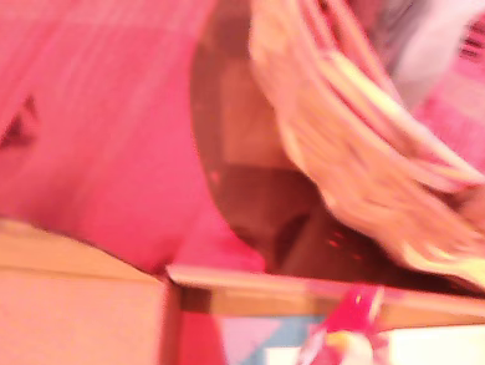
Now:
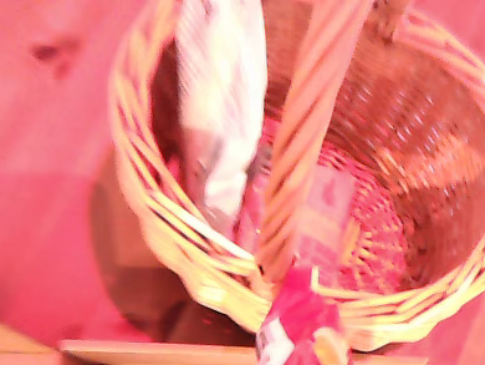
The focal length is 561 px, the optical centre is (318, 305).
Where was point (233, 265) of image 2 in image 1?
[438, 176]
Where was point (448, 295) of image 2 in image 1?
out of view
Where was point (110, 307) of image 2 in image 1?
[215, 216]
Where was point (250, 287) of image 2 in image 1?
[460, 211]
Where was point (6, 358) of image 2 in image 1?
[99, 282]
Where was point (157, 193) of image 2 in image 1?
[335, 55]
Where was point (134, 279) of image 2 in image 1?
[246, 182]
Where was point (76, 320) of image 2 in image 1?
[173, 231]
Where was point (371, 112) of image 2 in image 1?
out of view
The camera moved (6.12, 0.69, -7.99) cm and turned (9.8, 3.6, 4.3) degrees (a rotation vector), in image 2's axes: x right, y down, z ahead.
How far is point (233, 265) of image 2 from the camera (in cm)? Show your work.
Match in image 1: (438, 176)
Lens distortion: small
Corrected for the turn = (438, 176) rotated by (-9.8, -3.6, -4.3) degrees = (393, 268)
Shift in x = 393 − 233 = 160 px
Pixels from centre = 393 − 318 = 75 px
Depth = (focal length × move right − pixels from centre × move ahead) ÷ shift = (561 × 6.12 − 75 × (-7.99)) ÷ 160 = (3433.32 − (-599.25)) ÷ 160 = 4032.57 ÷ 160 = 25.2 cm
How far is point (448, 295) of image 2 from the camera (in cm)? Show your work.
Match in image 1: out of view, so can't triangulate
Depth by eye ≈ 27.3 cm
